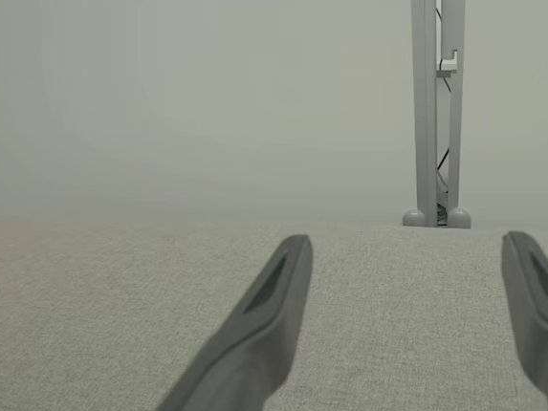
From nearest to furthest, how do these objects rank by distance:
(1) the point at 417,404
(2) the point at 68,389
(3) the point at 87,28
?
(1) the point at 417,404, (2) the point at 68,389, (3) the point at 87,28

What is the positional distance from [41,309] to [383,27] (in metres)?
0.538

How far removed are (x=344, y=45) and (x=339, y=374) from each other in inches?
21.09

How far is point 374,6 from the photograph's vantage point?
0.666 m

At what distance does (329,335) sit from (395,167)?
0.472m

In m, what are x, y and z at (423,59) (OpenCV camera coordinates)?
(0.217, -0.219, 0.673)

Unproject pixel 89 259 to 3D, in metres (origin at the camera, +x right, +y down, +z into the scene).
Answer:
(-0.171, 0.052, 0.511)

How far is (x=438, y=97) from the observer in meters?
0.694

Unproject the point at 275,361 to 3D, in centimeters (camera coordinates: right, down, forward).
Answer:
(0.0, 2.8, 8.8)

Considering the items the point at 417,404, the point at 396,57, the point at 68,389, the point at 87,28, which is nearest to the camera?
the point at 417,404

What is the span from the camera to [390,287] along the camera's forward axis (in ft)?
1.233

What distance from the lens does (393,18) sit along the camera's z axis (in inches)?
26.11

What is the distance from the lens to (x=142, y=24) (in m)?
0.801

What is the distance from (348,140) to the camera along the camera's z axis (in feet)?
2.504

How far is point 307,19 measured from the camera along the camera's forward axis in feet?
2.324

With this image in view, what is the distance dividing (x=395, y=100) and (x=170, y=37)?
14.22 inches

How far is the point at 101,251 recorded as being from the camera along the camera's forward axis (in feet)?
1.724

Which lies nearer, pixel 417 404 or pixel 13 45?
pixel 417 404

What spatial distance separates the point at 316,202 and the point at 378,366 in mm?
539

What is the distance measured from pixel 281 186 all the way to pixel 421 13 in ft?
1.194

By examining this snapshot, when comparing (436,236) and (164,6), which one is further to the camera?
(164,6)

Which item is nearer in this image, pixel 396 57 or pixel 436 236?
pixel 436 236

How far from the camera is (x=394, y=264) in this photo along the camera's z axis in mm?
410
